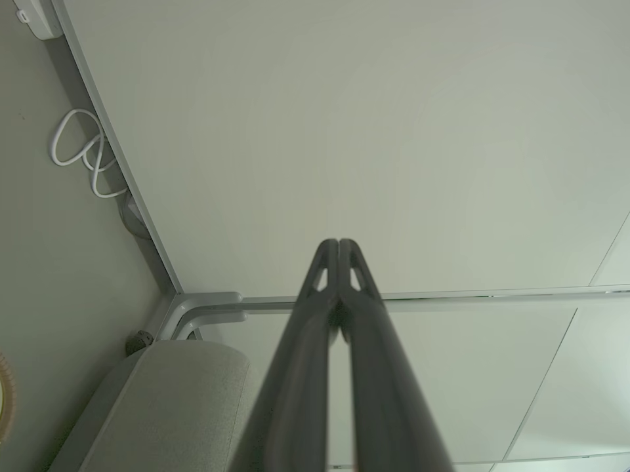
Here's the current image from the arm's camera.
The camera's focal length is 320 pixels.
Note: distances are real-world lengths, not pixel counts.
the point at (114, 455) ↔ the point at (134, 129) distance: 60.5 cm
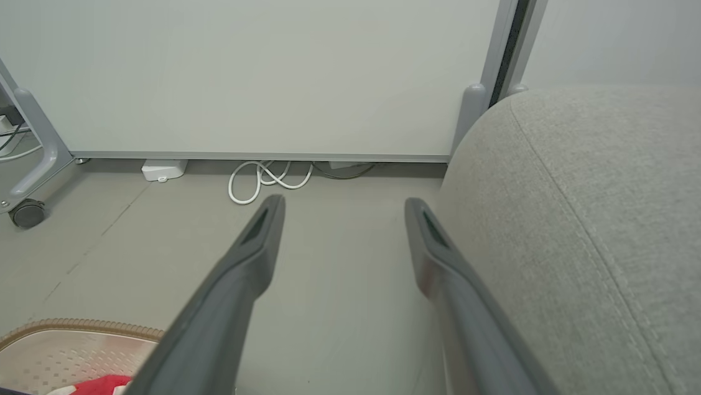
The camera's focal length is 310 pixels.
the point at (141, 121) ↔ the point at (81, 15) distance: 22.2 cm
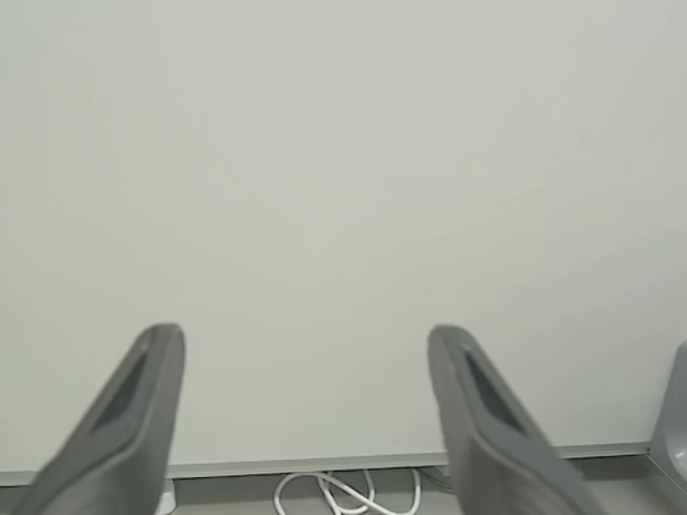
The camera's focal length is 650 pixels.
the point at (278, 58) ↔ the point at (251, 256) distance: 21.4 cm
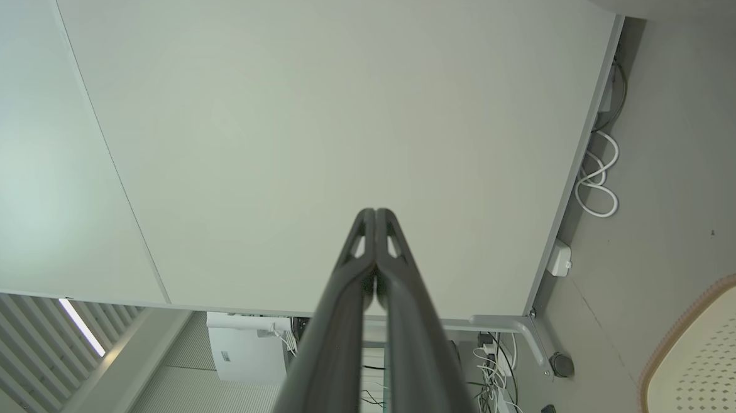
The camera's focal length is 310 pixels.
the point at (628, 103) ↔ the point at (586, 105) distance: 9.3 cm
